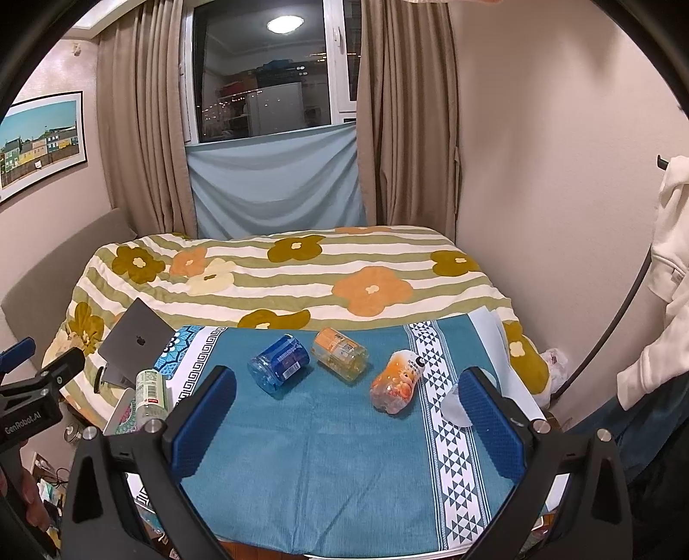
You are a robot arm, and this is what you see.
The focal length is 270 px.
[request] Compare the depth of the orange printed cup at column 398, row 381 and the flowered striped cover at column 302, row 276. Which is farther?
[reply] The flowered striped cover
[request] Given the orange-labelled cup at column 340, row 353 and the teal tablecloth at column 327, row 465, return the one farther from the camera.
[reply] The orange-labelled cup
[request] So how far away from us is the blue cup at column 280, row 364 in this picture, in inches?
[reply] 15.1 in
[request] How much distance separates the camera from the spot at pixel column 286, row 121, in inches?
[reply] 51.4 in
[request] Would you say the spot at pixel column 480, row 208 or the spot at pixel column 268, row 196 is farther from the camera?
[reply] The spot at pixel column 268, row 196
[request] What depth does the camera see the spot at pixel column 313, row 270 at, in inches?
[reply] 41.5 in
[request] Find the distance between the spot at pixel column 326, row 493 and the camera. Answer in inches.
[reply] 10.4 in
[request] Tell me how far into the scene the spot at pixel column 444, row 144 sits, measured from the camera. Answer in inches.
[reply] 48.4 in
